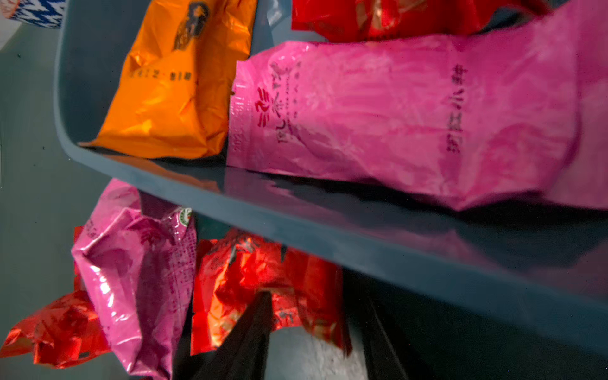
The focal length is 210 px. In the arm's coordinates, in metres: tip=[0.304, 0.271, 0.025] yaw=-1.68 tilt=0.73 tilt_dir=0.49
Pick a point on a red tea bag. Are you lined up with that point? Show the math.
Red tea bag: at (263, 279)
Where the gripper would land, going straight down: (306, 309)
Error right in the image ≈ -0.014 m
Error up in the image ≈ 0.014 m
Image right, in the arm's axes = (cos(yaw), sin(yaw)) = (cos(-1.68), sin(-1.68)) = (-0.109, -0.994)
Image up, in the arm's axes = (-sin(yaw), cos(yaw)) = (0.994, -0.109)
Move = error right * image right + error up * image up = -0.014 * (-0.109, -0.994) + 0.014 * (0.994, -0.109) = (0.015, 0.012) m
Target = tip + move = (0.304, 0.271) + (0.015, 0.012) = (0.319, 0.283) m
Length of the move = sqrt(0.015^2 + 0.012^2) = 0.019 m
Lined up (within 0.02 m)? 0.019 < 0.02, so yes
